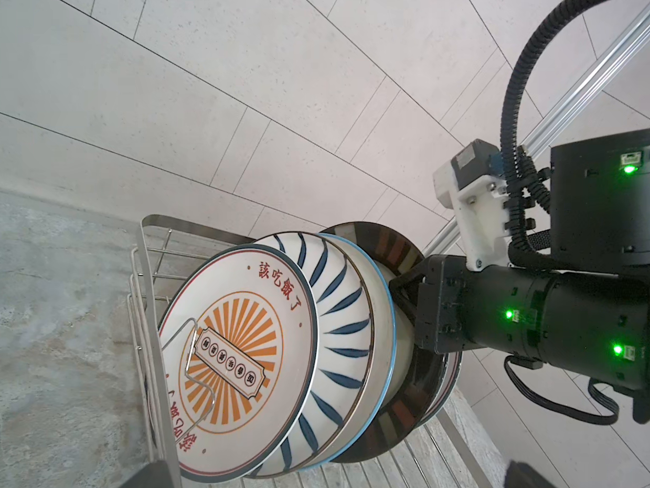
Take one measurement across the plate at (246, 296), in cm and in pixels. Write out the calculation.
Actual span ≈ 17.6 cm
Opposite edges: (228, 249), (256, 466)
Apparent span = sqrt((256 - 228)^2 + (466 - 249)^2) = 219 px
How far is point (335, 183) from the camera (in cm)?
61.6
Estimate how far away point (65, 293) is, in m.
0.348
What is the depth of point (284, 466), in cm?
27.1
